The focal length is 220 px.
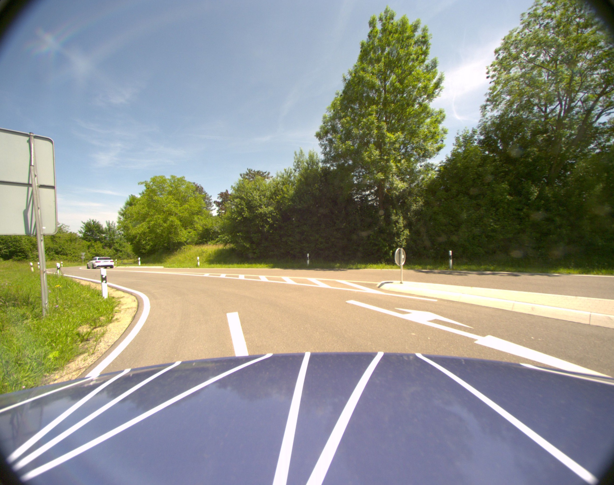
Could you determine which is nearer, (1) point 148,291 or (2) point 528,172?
(1) point 148,291

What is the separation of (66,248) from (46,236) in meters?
65.6

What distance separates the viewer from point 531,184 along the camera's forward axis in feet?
39.2

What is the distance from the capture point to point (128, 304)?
22.5 feet

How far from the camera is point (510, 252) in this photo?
42.1 ft

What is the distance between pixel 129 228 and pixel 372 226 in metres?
39.8

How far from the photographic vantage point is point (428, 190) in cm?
1640

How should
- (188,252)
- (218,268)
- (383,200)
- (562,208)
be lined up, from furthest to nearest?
(188,252) > (218,268) > (383,200) > (562,208)

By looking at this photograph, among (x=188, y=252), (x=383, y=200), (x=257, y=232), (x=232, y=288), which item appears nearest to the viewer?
(x=232, y=288)

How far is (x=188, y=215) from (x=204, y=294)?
3068 centimetres

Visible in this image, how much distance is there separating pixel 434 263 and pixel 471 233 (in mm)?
2831

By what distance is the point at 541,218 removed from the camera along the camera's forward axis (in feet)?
38.5

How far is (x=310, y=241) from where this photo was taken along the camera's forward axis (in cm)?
1929

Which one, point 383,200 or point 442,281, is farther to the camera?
point 383,200

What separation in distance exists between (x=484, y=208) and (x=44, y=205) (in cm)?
1934

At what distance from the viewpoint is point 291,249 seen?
19975mm

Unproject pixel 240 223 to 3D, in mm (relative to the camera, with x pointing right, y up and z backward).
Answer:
(-6723, 2115, -21535)

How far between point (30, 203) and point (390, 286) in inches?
411

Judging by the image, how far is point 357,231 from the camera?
17.9 meters

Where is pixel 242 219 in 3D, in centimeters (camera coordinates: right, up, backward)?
(-664, 258, -2177)

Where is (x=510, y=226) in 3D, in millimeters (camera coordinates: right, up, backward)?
(11911, 1069, -12672)

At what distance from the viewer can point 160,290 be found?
28.9ft

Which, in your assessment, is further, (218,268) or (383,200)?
(218,268)
